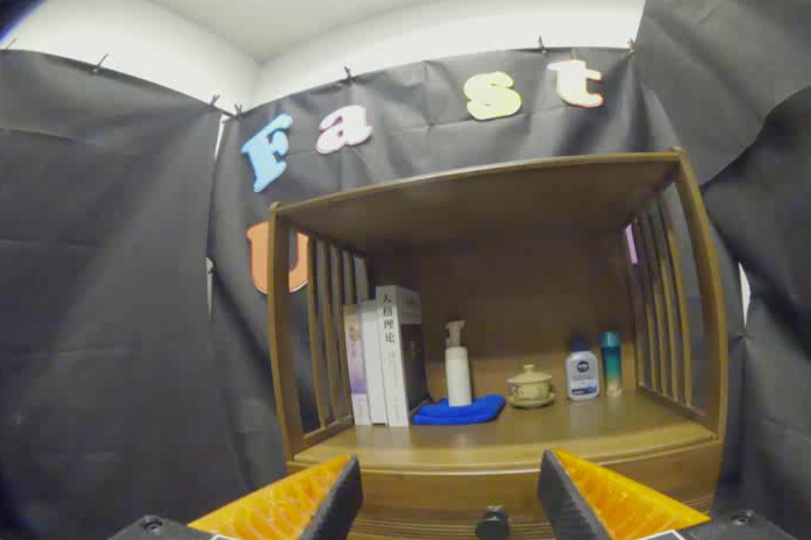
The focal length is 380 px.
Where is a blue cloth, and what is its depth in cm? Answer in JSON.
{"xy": [436, 412], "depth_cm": 62.4}
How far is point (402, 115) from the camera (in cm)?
114.6
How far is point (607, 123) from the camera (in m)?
1.021
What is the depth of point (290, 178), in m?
1.190
